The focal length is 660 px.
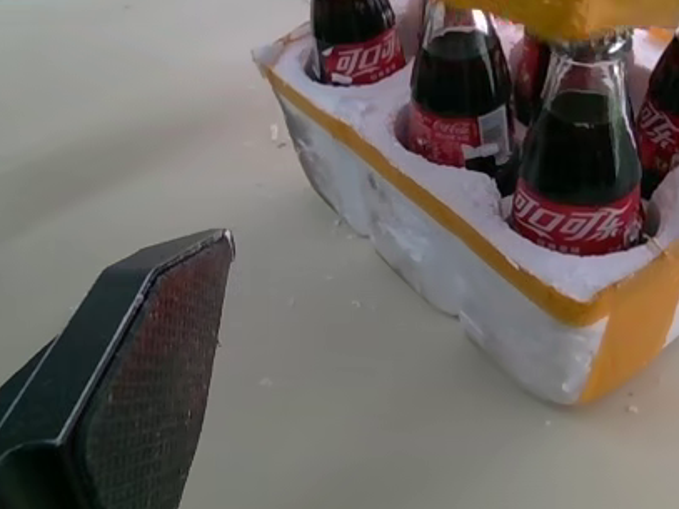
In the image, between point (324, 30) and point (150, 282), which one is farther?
point (324, 30)

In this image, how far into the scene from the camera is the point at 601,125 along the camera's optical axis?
0.220 metres

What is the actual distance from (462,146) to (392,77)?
0.073 metres

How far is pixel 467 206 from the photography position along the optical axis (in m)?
0.268

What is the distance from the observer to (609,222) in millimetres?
234

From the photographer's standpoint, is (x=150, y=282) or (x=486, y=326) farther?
(x=486, y=326)

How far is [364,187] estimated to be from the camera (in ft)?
1.121

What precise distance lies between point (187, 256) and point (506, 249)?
18.1cm

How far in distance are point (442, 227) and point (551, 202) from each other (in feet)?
0.190

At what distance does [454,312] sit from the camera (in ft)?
1.107

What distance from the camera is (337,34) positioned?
0.333 meters

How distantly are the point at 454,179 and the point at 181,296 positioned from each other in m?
0.214

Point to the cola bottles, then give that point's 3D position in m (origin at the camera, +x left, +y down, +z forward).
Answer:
(574, 172), at (-0.083, -0.029, 0.227)

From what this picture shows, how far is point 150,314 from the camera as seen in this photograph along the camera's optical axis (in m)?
0.073

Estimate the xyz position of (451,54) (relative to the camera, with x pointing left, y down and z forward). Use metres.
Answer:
(-0.047, -0.085, 0.272)

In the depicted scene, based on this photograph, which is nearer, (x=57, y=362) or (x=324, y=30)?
(x=57, y=362)

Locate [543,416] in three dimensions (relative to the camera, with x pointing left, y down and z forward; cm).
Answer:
(-9.5, 7.6, 30.8)

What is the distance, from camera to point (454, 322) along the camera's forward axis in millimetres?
349
